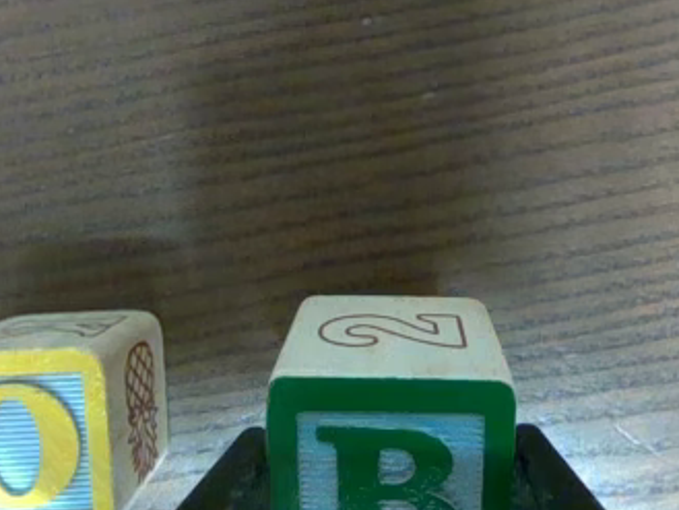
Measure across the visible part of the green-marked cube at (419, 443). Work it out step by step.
Actual size: about 2.9 cm
Edge pixels: (268, 440), (512, 445)
Size in the image = sqrt((512 - 268)^2 + (445 - 440)^2) = 244 px
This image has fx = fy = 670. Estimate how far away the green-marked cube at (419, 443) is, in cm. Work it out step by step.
Depth = focal length * actual size / size in the image = 670 * 2.9 / 244 = 8.0 cm
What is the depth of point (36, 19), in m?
0.125
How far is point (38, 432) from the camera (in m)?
0.100
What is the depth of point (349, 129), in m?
0.128
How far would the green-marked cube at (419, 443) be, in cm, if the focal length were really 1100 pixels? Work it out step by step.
Depth = focal length * actual size / size in the image = 1100 * 2.9 / 244 = 13.1 cm
